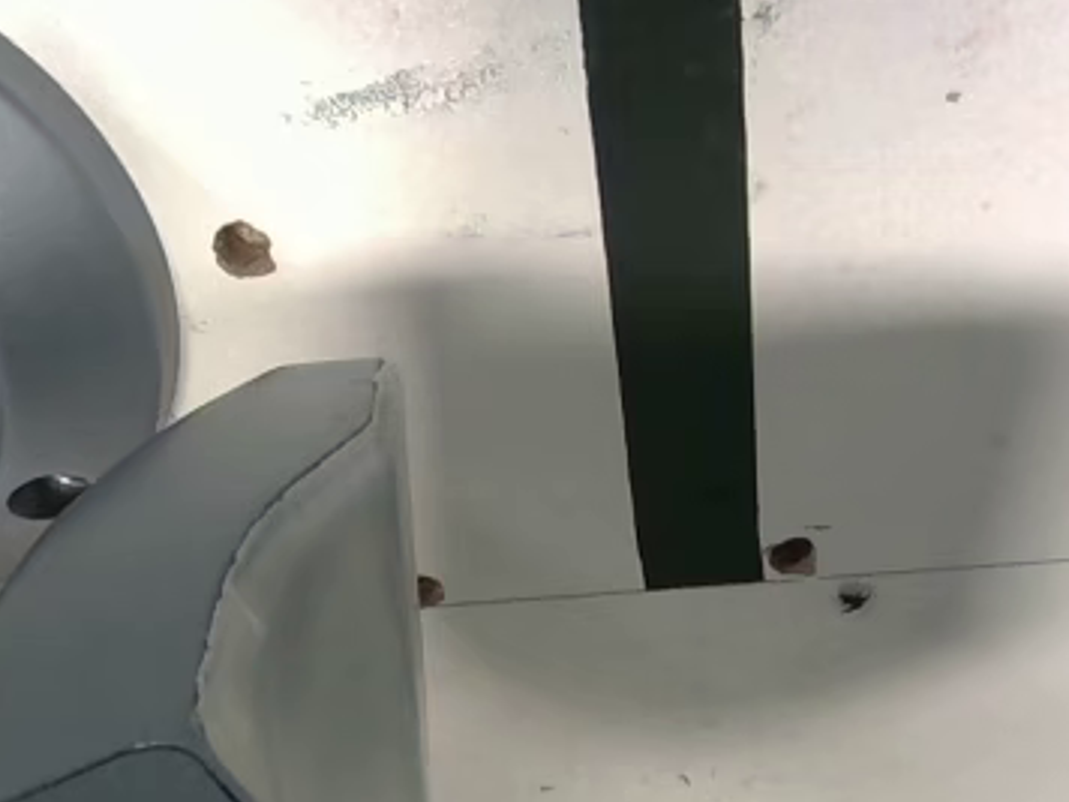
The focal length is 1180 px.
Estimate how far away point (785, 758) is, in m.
0.228
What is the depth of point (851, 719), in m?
0.220
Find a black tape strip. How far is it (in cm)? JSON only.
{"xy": [674, 208], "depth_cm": 16.4}
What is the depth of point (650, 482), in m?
0.192
